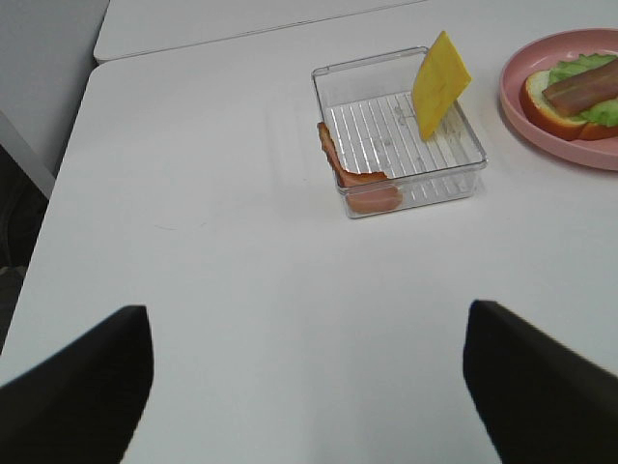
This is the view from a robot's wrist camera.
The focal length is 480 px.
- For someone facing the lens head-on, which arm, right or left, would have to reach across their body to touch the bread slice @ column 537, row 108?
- Right
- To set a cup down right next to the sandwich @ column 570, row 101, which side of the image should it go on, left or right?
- Right
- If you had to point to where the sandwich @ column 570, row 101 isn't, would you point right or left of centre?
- Left
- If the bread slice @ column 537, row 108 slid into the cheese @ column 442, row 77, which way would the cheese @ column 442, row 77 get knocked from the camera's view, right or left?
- Left
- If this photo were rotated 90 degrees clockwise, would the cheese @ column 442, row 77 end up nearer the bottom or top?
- Bottom
